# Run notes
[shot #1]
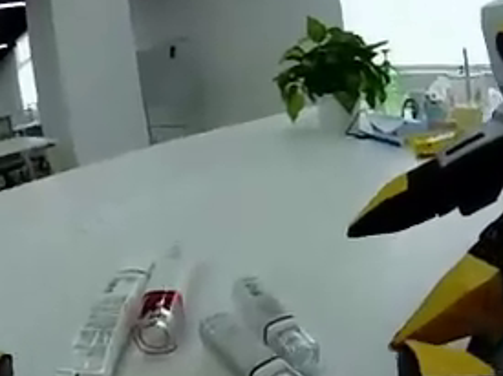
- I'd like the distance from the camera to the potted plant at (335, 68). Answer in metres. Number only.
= 1.148
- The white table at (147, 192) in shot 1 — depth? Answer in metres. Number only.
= 0.820
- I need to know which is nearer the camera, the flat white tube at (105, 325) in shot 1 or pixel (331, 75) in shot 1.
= flat white tube at (105, 325) in shot 1
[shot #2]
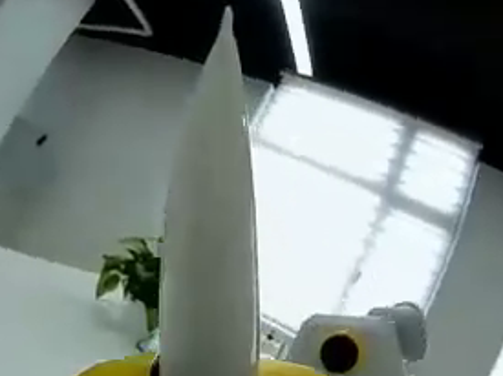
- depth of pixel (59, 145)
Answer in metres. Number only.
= 3.218
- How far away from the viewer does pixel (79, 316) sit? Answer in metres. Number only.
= 1.065
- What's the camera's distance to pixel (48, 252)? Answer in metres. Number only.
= 2.891
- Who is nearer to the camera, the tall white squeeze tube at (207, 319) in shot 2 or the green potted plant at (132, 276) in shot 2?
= tall white squeeze tube
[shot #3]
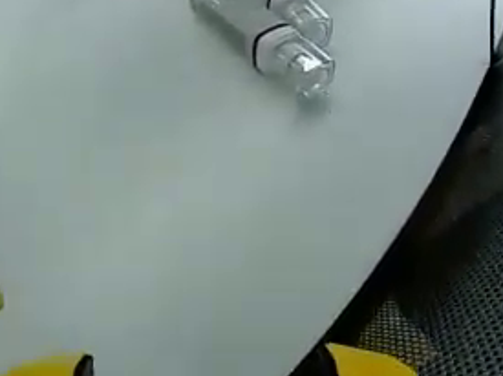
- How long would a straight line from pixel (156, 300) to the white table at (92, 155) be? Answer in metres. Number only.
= 0.088
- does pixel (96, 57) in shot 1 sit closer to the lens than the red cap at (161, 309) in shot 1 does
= No
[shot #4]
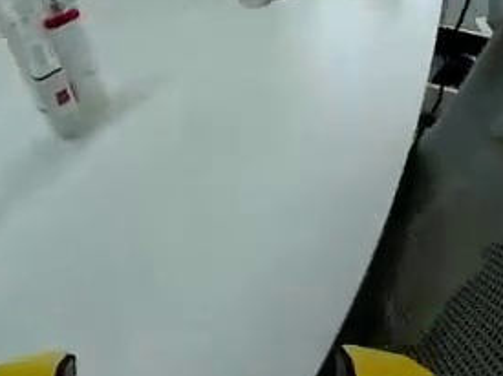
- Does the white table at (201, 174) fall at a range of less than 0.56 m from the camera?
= Yes
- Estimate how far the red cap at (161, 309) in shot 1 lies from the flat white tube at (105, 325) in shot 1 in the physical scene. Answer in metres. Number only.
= 0.058
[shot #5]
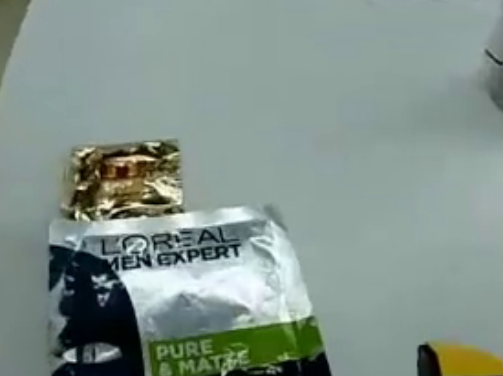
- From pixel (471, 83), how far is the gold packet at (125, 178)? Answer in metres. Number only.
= 0.327
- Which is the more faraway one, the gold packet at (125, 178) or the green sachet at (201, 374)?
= gold packet
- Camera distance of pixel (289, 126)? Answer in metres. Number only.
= 0.244
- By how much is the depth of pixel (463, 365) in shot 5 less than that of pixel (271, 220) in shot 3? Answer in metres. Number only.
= 0.095
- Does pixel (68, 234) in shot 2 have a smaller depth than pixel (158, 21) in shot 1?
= Yes
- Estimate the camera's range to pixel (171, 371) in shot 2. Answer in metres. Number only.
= 0.083
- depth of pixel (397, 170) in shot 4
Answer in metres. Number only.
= 0.293
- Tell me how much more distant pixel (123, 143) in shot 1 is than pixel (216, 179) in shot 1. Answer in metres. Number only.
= 2.130
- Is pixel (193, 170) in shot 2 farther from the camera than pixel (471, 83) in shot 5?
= No
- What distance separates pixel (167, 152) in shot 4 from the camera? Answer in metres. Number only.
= 0.348
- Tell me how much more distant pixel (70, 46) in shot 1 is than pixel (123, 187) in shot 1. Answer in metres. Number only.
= 1.621
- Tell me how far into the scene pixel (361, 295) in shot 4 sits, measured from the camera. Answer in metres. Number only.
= 0.227
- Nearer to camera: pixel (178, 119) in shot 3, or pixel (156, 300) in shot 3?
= pixel (156, 300) in shot 3
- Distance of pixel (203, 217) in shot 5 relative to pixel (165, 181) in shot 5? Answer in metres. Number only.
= 0.031
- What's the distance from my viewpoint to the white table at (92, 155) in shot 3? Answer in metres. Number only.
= 0.195
